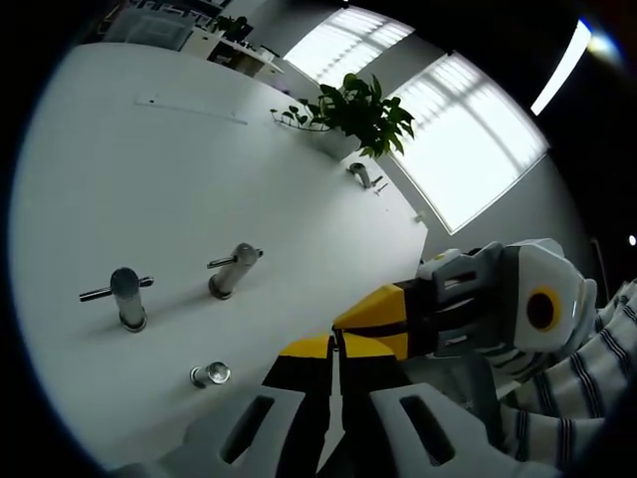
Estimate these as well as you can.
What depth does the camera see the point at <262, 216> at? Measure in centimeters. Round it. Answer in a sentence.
The distance from the camera to the point at <262, 216> is 29 centimeters.
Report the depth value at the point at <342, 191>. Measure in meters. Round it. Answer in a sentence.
Measured from the camera, the point at <342, 191> is 0.61 meters away.
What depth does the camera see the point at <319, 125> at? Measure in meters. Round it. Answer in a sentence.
The distance between the lens and the point at <319, 125> is 0.79 meters.
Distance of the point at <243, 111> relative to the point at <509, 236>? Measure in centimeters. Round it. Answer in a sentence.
The segment joining the point at <509, 236> and the point at <243, 111> has a length of 256 centimeters.
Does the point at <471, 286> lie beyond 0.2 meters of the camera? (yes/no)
No
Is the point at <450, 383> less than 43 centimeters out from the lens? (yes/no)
Yes
